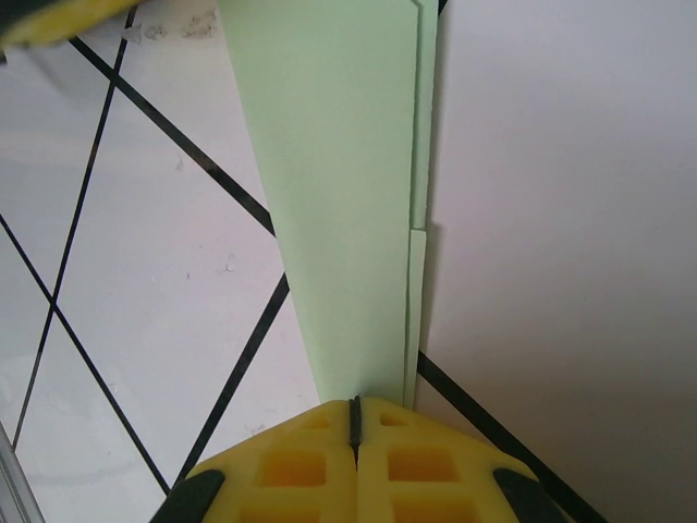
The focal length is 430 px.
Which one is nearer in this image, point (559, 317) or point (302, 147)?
point (559, 317)

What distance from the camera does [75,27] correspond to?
101mm

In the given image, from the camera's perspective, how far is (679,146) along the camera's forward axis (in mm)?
62

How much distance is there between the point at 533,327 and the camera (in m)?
0.07

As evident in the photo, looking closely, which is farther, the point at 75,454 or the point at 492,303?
the point at 75,454

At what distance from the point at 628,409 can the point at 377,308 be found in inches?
1.84

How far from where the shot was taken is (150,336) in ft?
0.47

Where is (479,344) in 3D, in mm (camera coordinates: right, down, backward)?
(25, 15, -80)

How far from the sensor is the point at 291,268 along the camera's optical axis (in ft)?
0.34

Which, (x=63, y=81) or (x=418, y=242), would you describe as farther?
(x=63, y=81)

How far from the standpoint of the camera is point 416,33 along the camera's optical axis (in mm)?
80

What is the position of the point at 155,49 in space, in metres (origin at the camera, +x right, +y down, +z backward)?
(-0.059, -0.066, -0.130)

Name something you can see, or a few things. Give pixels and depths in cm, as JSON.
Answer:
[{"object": "paper plane", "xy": [337, 197], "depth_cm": 9.4}]

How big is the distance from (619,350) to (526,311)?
0.01m

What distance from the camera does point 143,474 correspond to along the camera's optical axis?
15.1cm

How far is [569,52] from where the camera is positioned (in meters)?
0.07

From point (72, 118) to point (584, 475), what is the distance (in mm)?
195

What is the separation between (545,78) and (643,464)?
0.210 ft
